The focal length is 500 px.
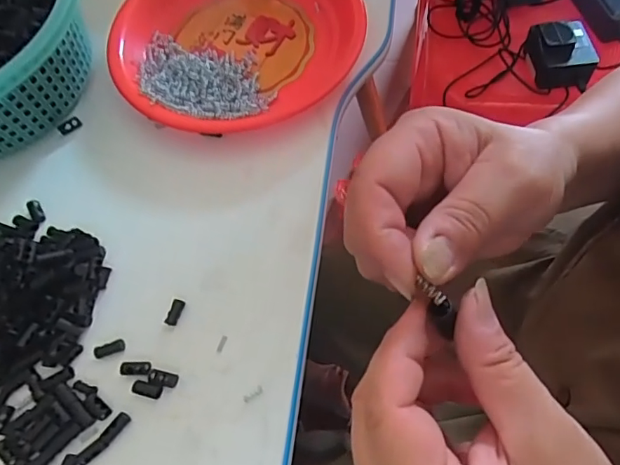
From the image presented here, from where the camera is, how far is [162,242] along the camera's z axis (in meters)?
0.414

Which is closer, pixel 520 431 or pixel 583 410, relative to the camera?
pixel 520 431

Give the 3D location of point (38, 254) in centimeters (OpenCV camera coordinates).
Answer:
(-19.9, 1.5, 41.4)

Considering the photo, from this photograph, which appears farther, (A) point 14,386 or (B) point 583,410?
(A) point 14,386

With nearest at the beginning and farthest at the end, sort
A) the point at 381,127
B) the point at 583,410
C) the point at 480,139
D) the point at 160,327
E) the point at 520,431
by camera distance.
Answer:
1. the point at 520,431
2. the point at 480,139
3. the point at 583,410
4. the point at 160,327
5. the point at 381,127

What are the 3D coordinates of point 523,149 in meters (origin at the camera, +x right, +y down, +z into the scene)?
(0.084, -0.033, 0.183)

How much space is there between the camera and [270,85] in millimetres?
468

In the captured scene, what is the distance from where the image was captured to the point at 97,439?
0.363m

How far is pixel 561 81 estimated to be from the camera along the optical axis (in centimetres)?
62.7

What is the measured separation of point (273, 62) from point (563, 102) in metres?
0.421

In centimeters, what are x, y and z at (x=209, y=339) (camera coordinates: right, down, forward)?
(-6.9, 7.6, 38.0)

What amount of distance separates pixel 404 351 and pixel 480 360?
0.027 metres

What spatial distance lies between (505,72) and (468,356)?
617 millimetres

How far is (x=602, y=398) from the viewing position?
0.263 m

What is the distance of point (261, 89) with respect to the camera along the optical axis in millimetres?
466

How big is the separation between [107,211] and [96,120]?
0.099m

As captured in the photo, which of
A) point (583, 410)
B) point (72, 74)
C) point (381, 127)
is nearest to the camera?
point (583, 410)

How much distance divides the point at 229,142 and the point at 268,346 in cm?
17.5

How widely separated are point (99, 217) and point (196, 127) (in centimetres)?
10.6

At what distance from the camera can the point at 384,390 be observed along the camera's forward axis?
0.519 feet

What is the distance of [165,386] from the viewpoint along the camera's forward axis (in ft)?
1.213

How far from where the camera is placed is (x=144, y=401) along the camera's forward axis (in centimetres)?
36.9

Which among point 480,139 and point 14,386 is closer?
point 480,139
